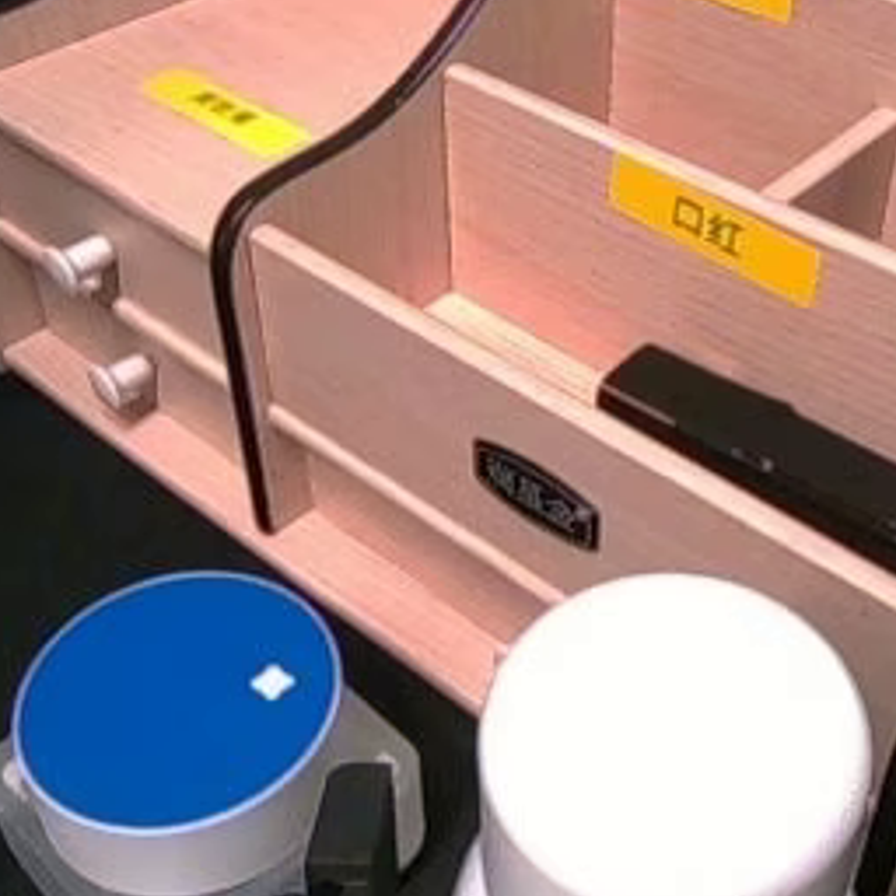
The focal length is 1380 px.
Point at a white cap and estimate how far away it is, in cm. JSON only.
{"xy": [670, 729], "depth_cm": 12.3}
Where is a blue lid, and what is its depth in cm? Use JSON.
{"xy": [180, 698], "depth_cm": 22.8}
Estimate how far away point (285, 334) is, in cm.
28.5
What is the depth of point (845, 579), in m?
0.208
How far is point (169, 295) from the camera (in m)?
0.311
